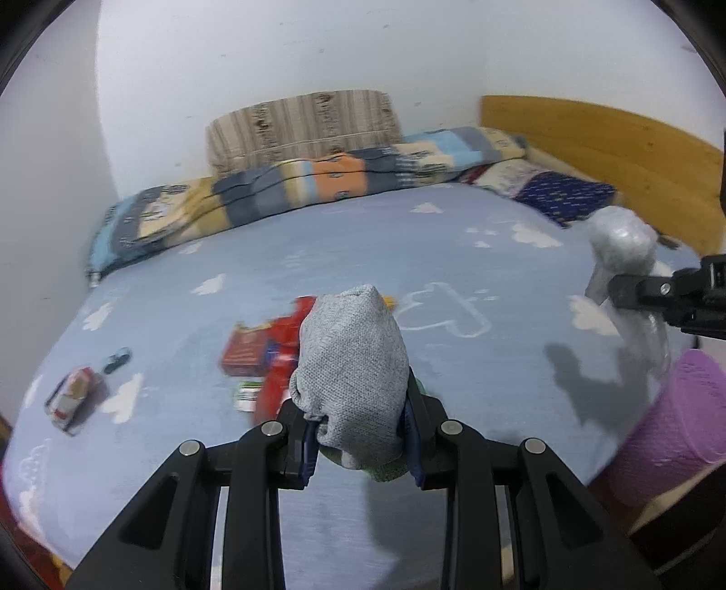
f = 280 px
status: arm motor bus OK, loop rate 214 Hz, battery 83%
Give the depth of pixel [490, 361] relative to the camera. Report lengths in cm. Return JSON. Answer: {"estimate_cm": 29.0}
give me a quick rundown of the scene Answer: A gripper is holding a grey cloth bundle over a bed with a light blue sheet. A few small items, including a reddish box and something bright red, lie on the sheet behind it. A patchwork blanket and cushions are along the far side, with a wooden headboard at right.
Could you estimate how far the bed seen at [453, 236] is from the camera in cm? Return JSON. Answer: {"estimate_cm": 56.6}
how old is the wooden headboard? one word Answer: Unknown
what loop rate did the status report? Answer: The reported loop rate is 214 Hz.
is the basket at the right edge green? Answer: No, it's purple.
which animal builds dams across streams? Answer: The beaver
